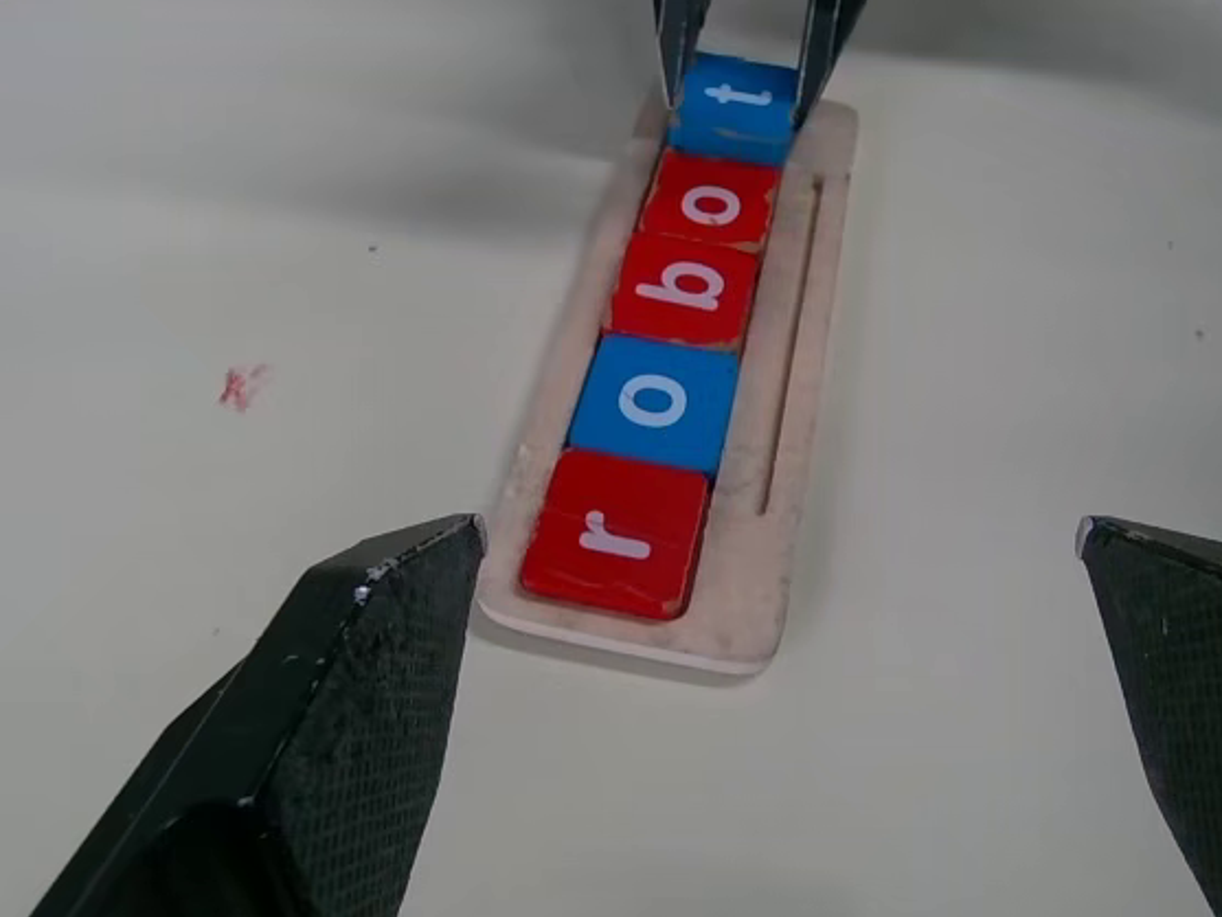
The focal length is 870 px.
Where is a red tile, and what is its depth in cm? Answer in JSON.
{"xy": [617, 538], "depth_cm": 16.5}
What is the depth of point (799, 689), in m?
0.162
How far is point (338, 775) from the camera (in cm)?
6.5
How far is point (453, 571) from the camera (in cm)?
9.0
